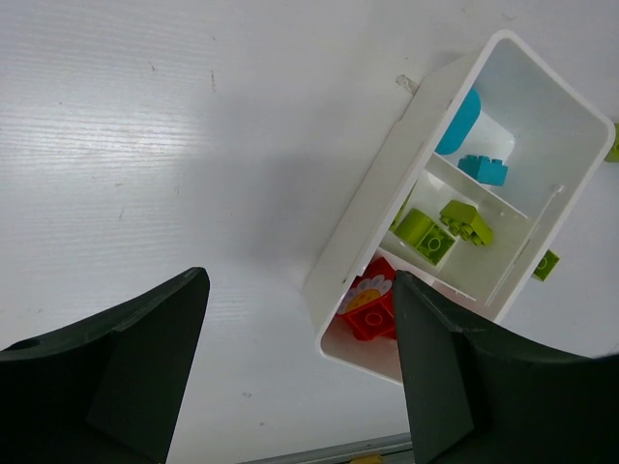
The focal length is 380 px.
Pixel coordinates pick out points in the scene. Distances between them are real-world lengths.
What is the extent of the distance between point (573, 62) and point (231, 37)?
33.8cm

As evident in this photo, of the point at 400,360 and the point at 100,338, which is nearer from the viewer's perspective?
the point at 100,338

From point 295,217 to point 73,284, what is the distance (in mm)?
197

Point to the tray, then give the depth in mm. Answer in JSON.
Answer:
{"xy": [368, 217], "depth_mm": 301}

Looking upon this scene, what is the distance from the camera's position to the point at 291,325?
0.38 meters

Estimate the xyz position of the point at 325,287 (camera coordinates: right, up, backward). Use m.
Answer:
(0.013, -0.043, -0.313)

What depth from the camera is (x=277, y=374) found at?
38.5 centimetres

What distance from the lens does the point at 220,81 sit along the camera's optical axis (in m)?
0.31

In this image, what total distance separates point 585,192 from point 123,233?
0.48m

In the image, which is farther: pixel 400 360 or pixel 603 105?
pixel 603 105

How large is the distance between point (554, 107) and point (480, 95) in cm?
6.2

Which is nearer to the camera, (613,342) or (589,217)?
(589,217)

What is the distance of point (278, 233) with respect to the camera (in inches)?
13.71

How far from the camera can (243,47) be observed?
0.30 meters

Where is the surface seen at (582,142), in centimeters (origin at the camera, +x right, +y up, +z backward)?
(22.9, 7.8, -31.4)

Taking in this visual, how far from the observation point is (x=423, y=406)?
0.337 ft

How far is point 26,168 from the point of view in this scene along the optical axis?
0.29 metres

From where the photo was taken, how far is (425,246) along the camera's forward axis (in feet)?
1.19
